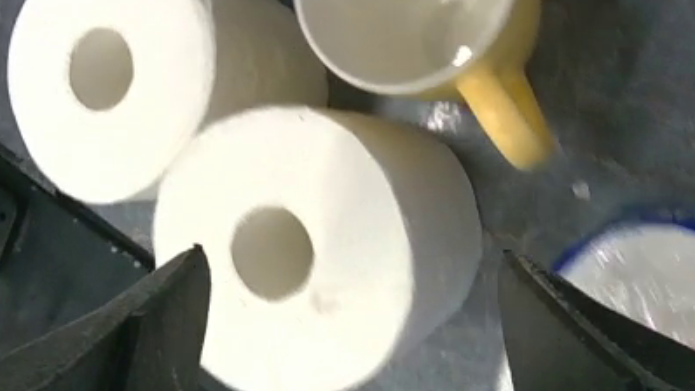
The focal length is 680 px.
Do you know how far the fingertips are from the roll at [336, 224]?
Around 92 millimetres.
